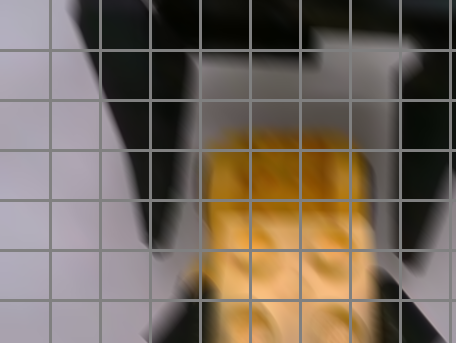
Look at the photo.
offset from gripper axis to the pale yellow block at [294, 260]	Left 0 millimetres / up 10 millimetres.
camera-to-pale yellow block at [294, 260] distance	93 millimetres.
